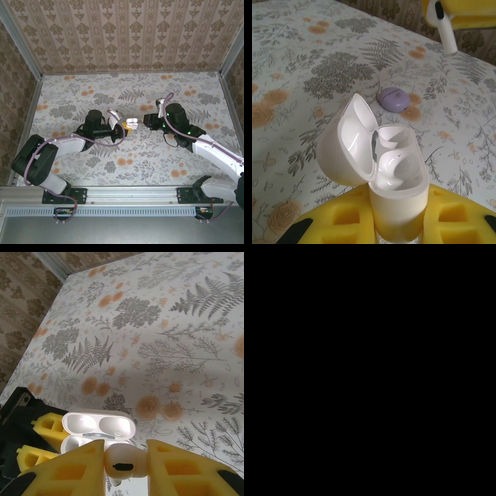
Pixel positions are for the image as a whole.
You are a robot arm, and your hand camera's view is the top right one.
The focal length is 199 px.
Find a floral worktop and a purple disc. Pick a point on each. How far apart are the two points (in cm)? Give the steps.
Floral worktop: pixel (291, 66), depth ~ 33.9 cm
Purple disc: pixel (393, 98), depth ~ 31.5 cm
Difference across the image ~ 18.6 cm
Depth difference = 33.9 - 31.5 = 2.4 cm
Straight-line distance = sqrt(difference across the image**2 + depth difference**2) = sqrt(18.6**2 + 2.4**2) = 18.8 cm
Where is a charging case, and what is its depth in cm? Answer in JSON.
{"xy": [395, 175], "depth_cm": 7.3}
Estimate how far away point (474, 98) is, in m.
0.411
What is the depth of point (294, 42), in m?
0.394
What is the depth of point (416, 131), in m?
0.304
